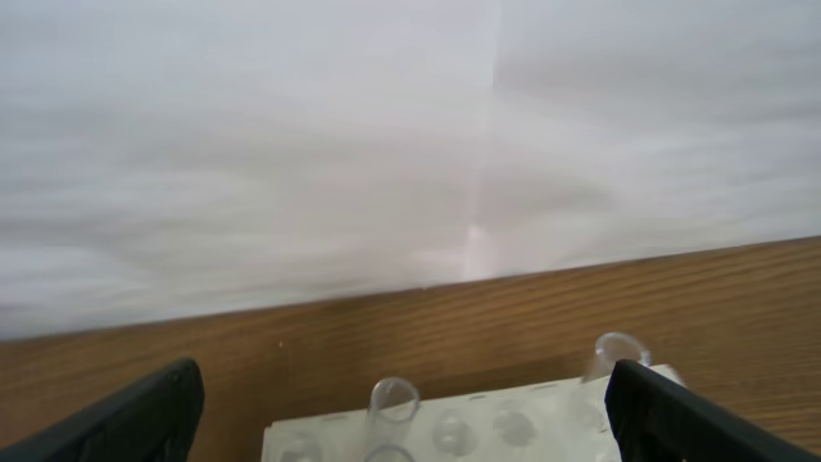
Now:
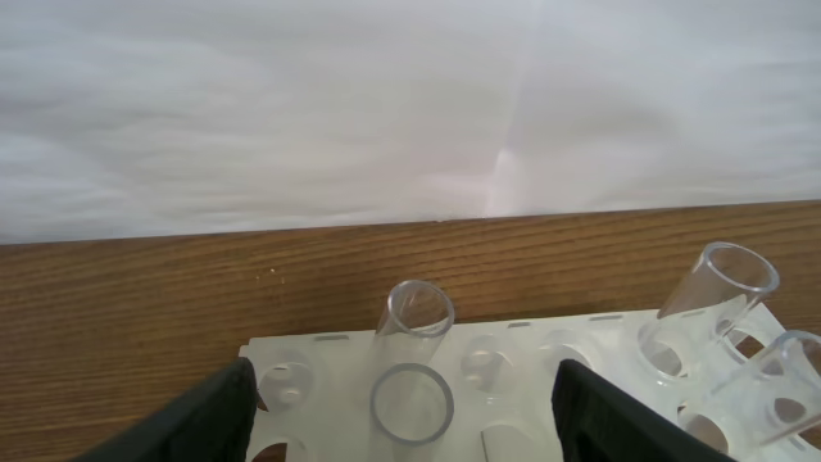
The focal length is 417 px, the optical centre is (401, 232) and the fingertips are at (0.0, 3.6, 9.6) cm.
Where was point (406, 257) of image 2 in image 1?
[396, 324]
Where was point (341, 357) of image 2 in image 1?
[343, 432]
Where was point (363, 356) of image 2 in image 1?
[359, 431]
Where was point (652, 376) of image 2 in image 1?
[582, 433]
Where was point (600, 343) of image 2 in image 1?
[541, 408]
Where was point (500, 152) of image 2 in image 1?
[471, 228]
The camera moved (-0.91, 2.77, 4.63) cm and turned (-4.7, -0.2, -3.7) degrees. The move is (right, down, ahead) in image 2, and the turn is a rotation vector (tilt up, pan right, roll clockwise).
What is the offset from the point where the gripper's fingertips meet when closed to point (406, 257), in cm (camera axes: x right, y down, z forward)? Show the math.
Same point in image 1: (396, 324)
Lens distortion: small
Corrected for the turn = (396, 324) rotated by (4.7, 0.2, 3.7) degrees = (393, 288)
Disparity in y = 288 - 257 = 31 px
Pixels from centre = 288 - 232 = 56 px
Depth = (focal length * move down - pixels from centre * move ahead) / disparity = (417 * 2.77 - 56 * 4.63) / 31 = (1155.09 - 259.28) / 31 = 895.81 / 31 = 28.9 cm
Right of the camera = (x - centre x) * depth / focal length = (406 - 401) * 28.9 / 417 = 0.3 cm
Down from the camera = (y - centre y) * depth / focal length = (257 - 232) * 28.9 / 417 = 1.7 cm
Offset = (right, down, depth) - fingertips = (0.3, 1.7, 28.9) - (0.0, 3.6, 9.6) = (0.3, -1.9, 19.3) cm
Would closing now pinch that exact spot? no
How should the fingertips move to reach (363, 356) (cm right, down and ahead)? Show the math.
Same point in image 1: (359, 431)
Lens distortion: small
Corrected for the turn = (359, 431) rotated by (4.7, 0.2, 3.7) degrees = (351, 388)
Disparity in y = 388 - 356 = 32 px
Pixels from centre = 388 - 232 = 156 px
Depth = (focal length * move down - pixels from centre * move ahead) / disparity = (417 * 2.77 - 156 * 4.63) / 32 = (1155.09 - 722.28) / 32 = 432.81 / 32 = 13.5 cm
Right of the camera = (x - centre x) * depth / focal length = (363 - 401) * 13.5 / 417 = -1.2 cm
Down from the camera = (y - centre y) * depth / focal length = (356 - 232) * 13.5 / 417 = 4.0 cm
Offset = (right, down, depth) - fingertips = (-1.2, 4.0, 13.5) - (0.0, 3.6, 9.6) = (-1.2, 0.4, 3.9) cm
Would closing now pinch that exact spot? no
